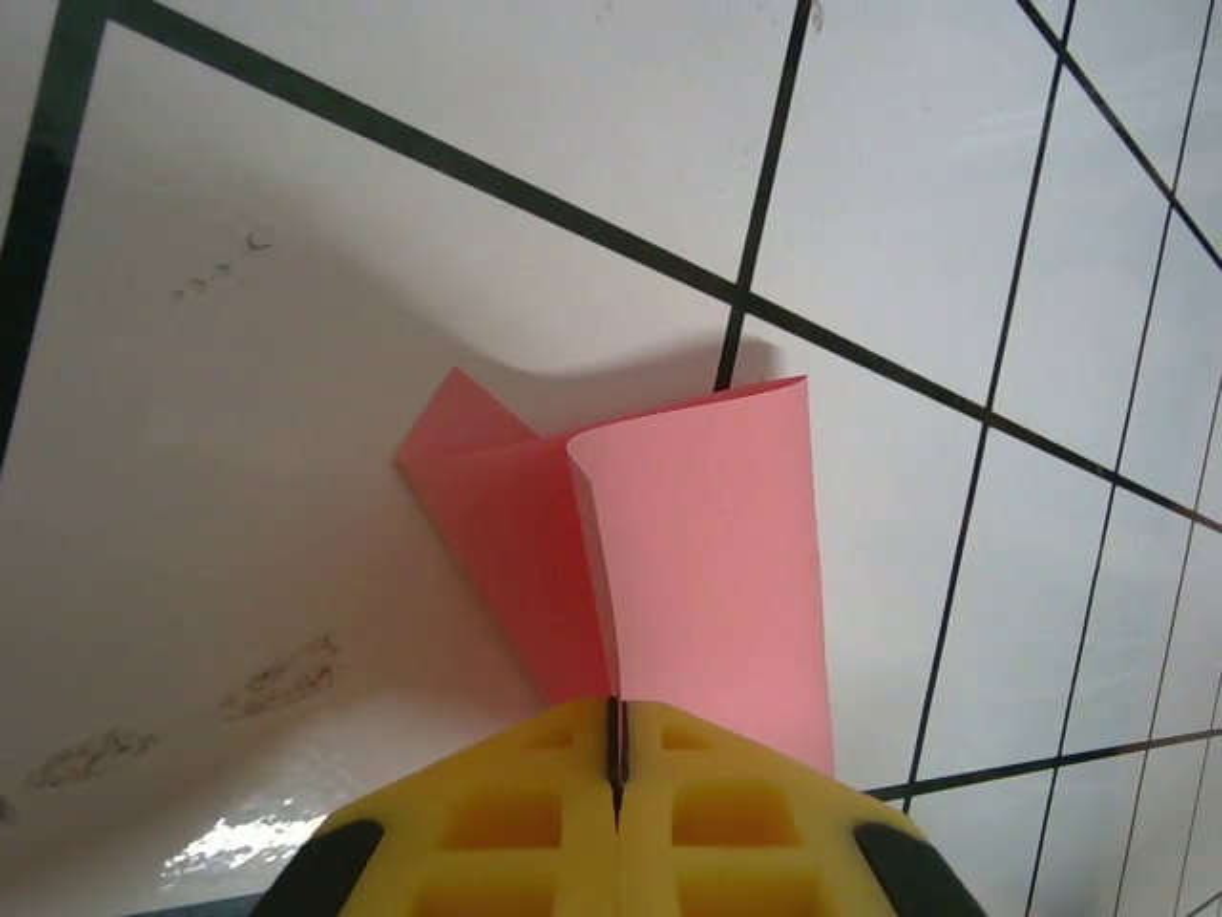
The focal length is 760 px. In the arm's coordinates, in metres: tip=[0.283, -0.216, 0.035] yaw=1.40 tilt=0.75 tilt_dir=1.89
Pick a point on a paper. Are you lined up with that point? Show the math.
Paper: at (707, 554)
Where the gripper would land if lowered straight down: (506, 672)
Error right in the image ~ 0.030 m
Error up in the image ~ 0.016 m
Image right, in the arm's axes = (cos(yaw), sin(yaw)) = (cos(1.40), sin(1.40)) = (0.170, 0.985)
Image up, in the arm's axes = (-sin(yaw), cos(yaw)) = (-0.985, 0.170)
Move = error right * image right + error up * image up = 0.030 * (0.170, 0.985) + 0.016 * (-0.985, 0.170) = (-0.011, 0.032) m
Goal = tip + move = (0.283, -0.216) + (-0.011, 0.032) = (0.272, -0.184) m
Distance to move = sqrt((-0.011)**2 + 0.032**2) = 0.034 m
Lined up (within 0.02 m)? 0.034 >= 0.02, so no
